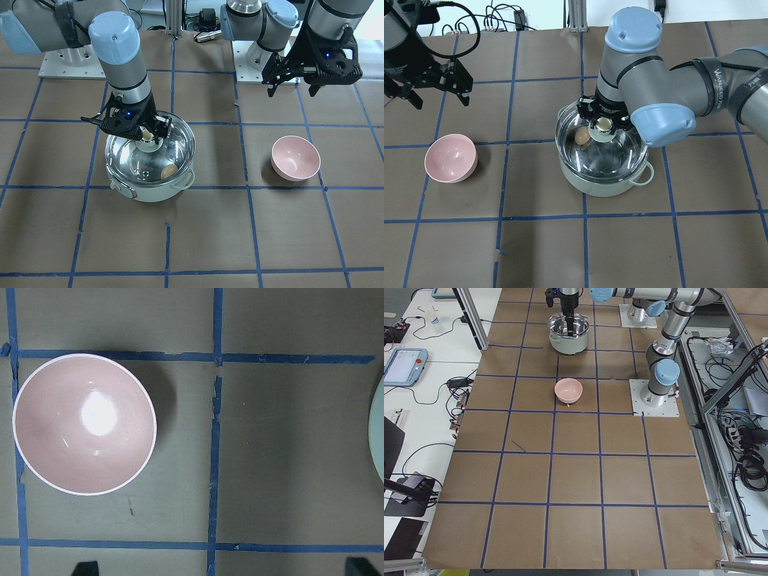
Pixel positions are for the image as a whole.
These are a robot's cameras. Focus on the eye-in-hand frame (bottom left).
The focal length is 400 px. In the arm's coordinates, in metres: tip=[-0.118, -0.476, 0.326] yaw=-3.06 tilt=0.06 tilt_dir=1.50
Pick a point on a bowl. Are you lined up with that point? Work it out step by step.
Bowl: at (85, 425)
Where the gripper would land: (201, 428)
Error right in the picture ≈ -0.138 m
Error up in the picture ≈ 0.006 m
Picture right, in the arm's axes = (cos(yaw), sin(yaw)) = (cos(-3.06), sin(-3.06)) = (-0.997, -0.082)
Picture up, in the arm's axes = (-sin(yaw), cos(yaw)) = (0.082, -0.997)
Move = error right × picture right + error up × picture up = -0.138 × (-0.997, -0.082) + 0.006 × (0.082, -0.997) = (0.138, 0.005) m
Target = tip + move = (-0.118, -0.476) + (0.138, 0.005) = (0.020, -0.471) m
Distance to move = √(0.138² + 0.005²) = 0.138 m
Lined up (within 0.02 m)? 0.138 ≥ 0.02, so no
